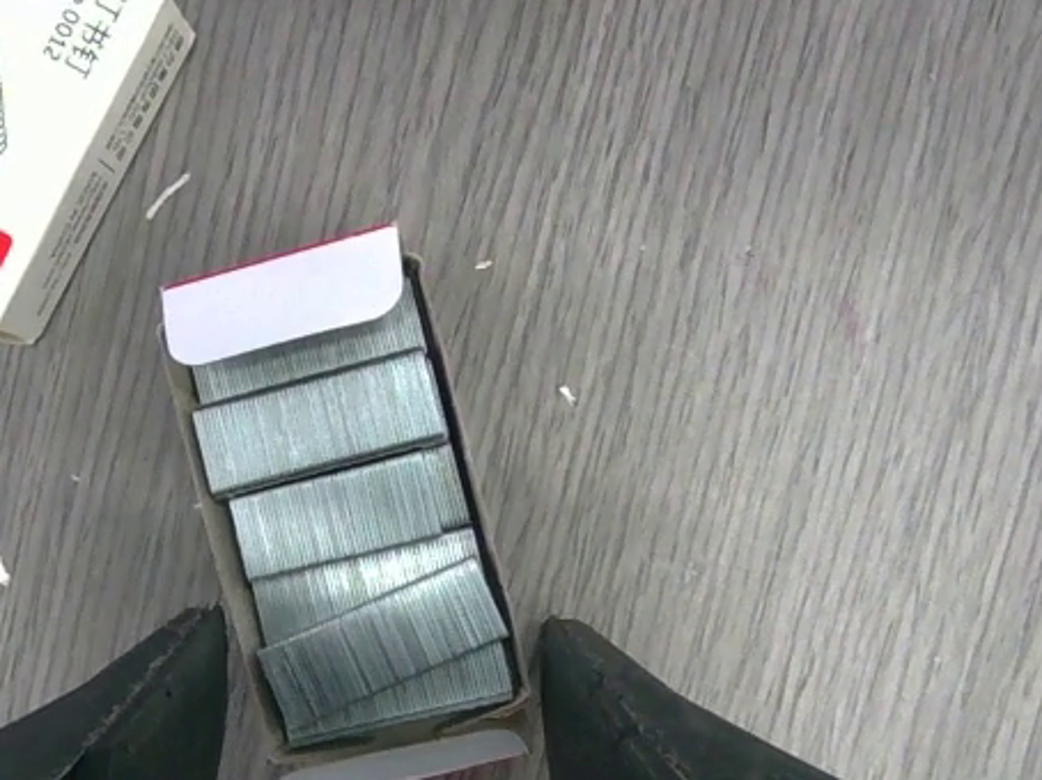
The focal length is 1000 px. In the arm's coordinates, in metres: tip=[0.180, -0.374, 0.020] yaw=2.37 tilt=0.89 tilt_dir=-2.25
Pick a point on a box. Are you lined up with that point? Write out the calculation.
Box: pixel (58, 40)
Going straight down, the gripper lands at: (381, 634)
Gap right in the image ≈ -0.044 m
Gap up in the image ≈ 0.085 m
Image right, in the arm's axes = (cos(yaw), sin(yaw)) = (cos(2.37), sin(2.37)) = (-0.717, 0.697)
Image up, in the arm's axes = (-sin(yaw), cos(yaw)) = (-0.697, -0.717)
Move = gap right × image right + gap up × image up = -0.044 × (-0.717, 0.697) + 0.085 × (-0.697, -0.717) = (-0.028, -0.092) m
New position = tip + move = (0.180, -0.374) + (-0.028, -0.092) = (0.152, -0.466) m
Length of the move = √((-0.028)² + (-0.092)²) = 0.096 m
Lined up (within 0.02 m)? 0.096 ≥ 0.02, so no
